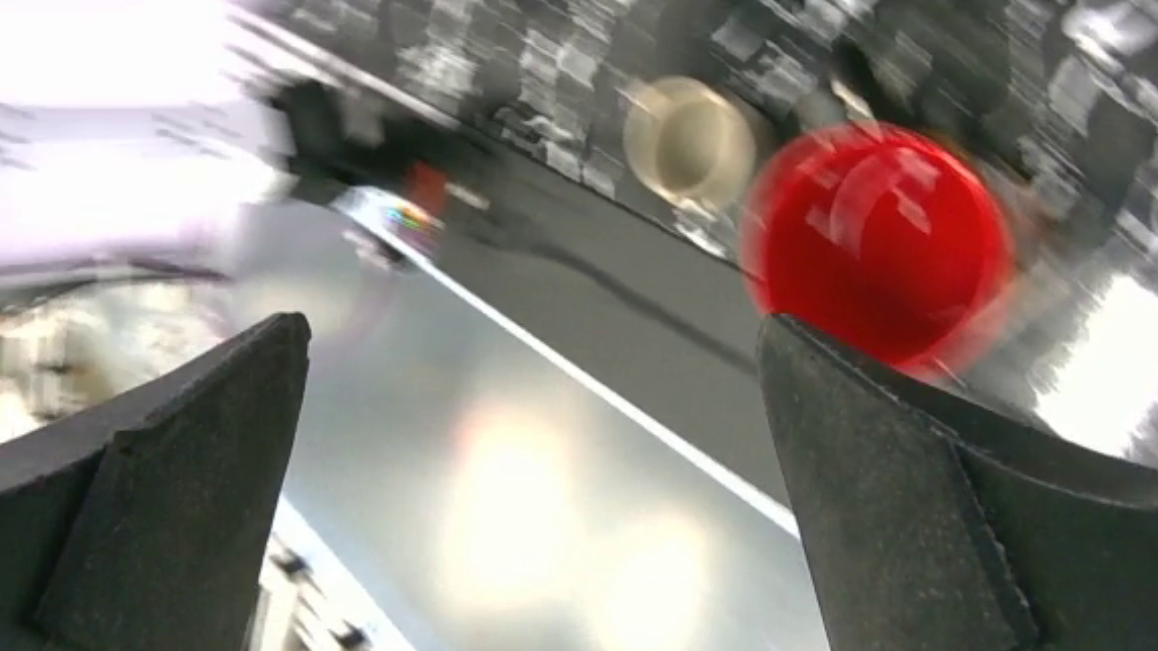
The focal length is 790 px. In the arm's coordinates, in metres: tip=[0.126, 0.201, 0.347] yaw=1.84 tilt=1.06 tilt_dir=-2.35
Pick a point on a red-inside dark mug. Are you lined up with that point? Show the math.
Red-inside dark mug: at (876, 237)
Going straight down, the gripper lands at: (959, 253)
Offset right in the image ≈ -0.037 m
Offset up in the image ≈ 0.007 m
Image right, in the arm's axes = (cos(yaw), sin(yaw)) = (cos(1.84), sin(1.84)) = (-0.266, 0.964)
Image up, in the arm's axes = (-sin(yaw), cos(yaw)) = (-0.964, -0.266)
Move = offset right · image right + offset up · image up = -0.037 · (-0.266, 0.964) + 0.007 · (-0.964, -0.266) = (0.003, -0.038) m
Target = tip + move = (0.126, 0.201) + (0.003, -0.038) = (0.129, 0.163) m
Length of the move = √(0.003² + (-0.038)²) = 0.038 m
Lined up (within 0.02 m)? 0.038 ≥ 0.02, so no
